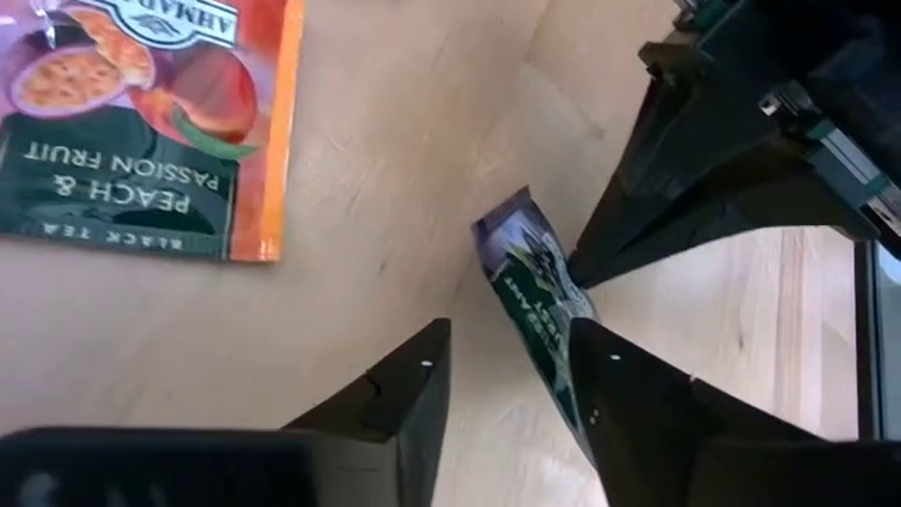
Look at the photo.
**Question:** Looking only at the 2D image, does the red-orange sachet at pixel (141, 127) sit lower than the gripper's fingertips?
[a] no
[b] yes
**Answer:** a

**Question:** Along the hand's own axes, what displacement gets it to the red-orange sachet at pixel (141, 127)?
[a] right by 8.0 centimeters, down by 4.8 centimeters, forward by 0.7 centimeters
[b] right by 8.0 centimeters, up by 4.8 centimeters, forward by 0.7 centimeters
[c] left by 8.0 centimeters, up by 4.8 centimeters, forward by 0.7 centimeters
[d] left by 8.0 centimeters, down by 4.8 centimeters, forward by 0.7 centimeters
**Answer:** c

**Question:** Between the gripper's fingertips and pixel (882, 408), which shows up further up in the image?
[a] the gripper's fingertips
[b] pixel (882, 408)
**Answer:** a

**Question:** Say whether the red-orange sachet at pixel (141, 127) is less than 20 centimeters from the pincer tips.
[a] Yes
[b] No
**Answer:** a

